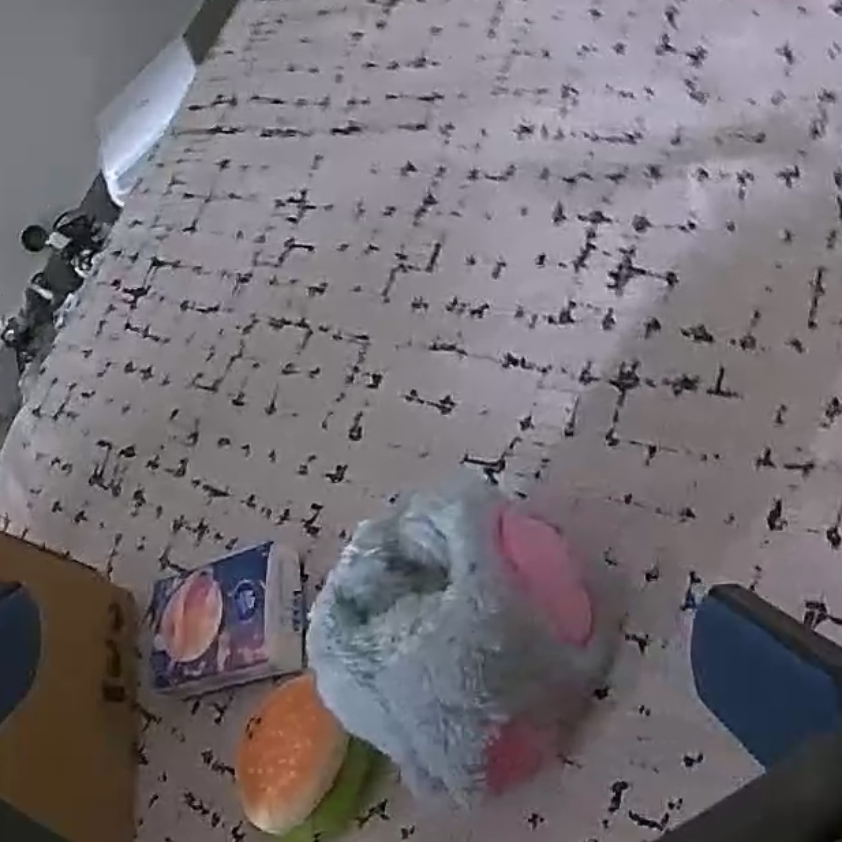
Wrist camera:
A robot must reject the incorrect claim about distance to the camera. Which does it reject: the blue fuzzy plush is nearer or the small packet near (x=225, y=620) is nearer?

The small packet is nearer.

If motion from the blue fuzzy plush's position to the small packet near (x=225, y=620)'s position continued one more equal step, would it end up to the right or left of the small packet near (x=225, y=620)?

Left.

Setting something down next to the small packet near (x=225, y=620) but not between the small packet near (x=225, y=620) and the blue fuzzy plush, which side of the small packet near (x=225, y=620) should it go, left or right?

Left.

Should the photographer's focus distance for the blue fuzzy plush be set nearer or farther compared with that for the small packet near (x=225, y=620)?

Nearer.

